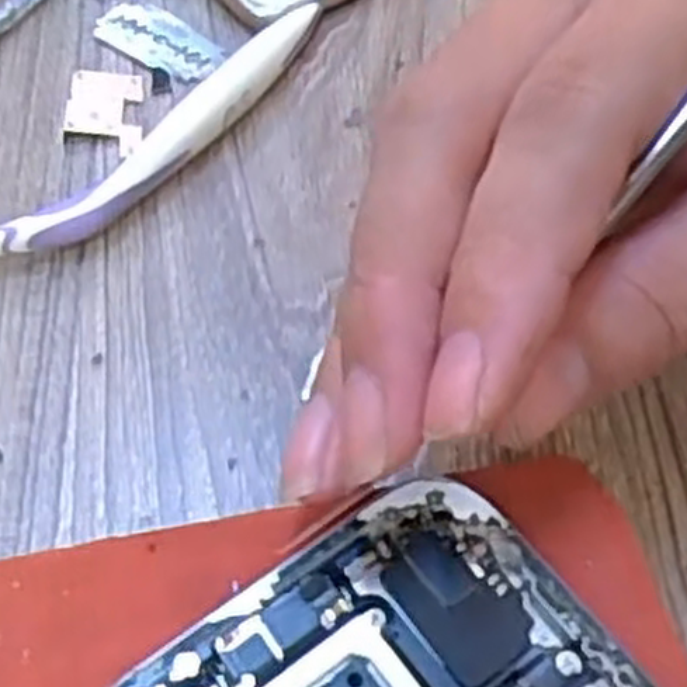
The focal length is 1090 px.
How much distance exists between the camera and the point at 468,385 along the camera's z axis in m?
0.157

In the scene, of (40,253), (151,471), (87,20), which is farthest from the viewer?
(87,20)

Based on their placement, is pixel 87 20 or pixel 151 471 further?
pixel 87 20

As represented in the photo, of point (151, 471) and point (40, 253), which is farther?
point (40, 253)

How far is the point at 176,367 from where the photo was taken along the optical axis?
258mm

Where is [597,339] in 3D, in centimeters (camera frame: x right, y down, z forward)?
(4.0, -0.1, 17.7)

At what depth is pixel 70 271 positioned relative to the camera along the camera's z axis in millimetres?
270

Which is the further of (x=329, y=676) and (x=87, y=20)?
(x=87, y=20)

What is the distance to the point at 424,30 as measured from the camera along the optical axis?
12.70 inches

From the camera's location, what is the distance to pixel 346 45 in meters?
0.319

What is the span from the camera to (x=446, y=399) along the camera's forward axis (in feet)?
0.517

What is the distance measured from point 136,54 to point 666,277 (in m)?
0.191

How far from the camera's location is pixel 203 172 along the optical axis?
28.9 centimetres

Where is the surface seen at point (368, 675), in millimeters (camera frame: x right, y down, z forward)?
(3, 49, 174)

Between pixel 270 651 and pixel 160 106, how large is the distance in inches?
6.99

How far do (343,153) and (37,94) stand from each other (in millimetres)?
91

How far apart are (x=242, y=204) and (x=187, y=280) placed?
1.09 inches

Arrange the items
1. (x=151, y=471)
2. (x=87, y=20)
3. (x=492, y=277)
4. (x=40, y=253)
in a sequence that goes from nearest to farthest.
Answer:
(x=492, y=277) < (x=151, y=471) < (x=40, y=253) < (x=87, y=20)

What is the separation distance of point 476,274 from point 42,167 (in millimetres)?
168

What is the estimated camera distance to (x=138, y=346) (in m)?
0.260

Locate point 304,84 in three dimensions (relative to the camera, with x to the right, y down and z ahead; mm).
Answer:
(-11, -75, 309)

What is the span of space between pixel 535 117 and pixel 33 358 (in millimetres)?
142

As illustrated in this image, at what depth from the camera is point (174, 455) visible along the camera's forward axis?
245 millimetres
